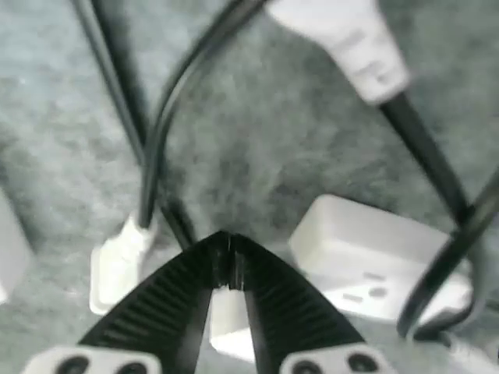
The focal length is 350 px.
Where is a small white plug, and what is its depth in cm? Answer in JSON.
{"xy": [117, 260], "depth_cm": 12.3}
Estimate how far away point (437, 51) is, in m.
0.073
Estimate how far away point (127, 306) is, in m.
0.088
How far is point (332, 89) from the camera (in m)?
0.080
